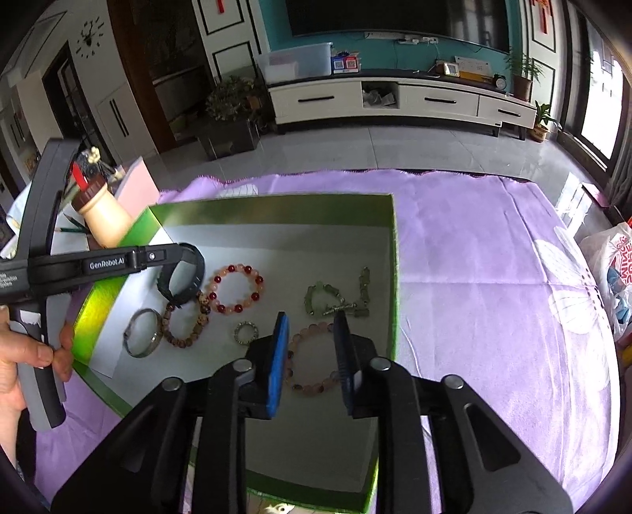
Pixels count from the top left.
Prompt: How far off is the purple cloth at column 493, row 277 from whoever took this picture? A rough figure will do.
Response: 19 cm

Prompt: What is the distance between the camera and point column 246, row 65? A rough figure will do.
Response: 137 cm

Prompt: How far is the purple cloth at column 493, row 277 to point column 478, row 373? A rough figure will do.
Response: 10 cm

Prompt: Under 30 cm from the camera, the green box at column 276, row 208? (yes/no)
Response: Yes

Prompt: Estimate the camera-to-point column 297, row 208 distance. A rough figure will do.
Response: 21 cm

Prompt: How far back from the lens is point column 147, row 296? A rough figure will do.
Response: 24 cm

